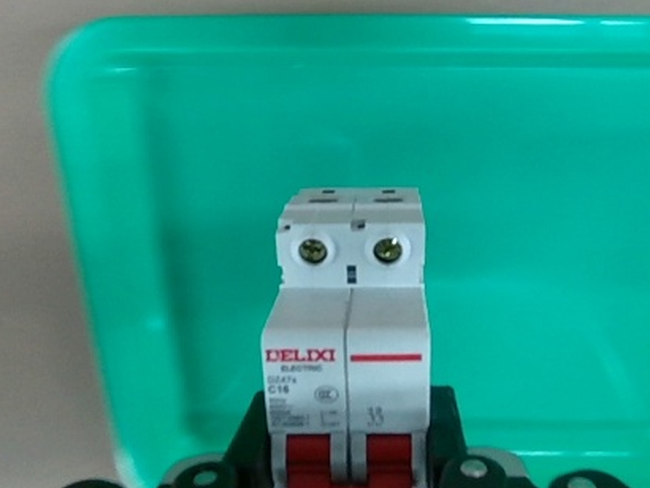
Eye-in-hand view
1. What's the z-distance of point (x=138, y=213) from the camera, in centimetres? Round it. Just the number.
30
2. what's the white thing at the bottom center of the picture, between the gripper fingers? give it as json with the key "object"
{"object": "circuit breaker"}
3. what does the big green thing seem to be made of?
it looks like it's made of shiny plastic.
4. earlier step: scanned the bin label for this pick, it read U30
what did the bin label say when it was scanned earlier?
it said U30
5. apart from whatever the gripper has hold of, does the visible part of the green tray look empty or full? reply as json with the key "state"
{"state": "empty"}
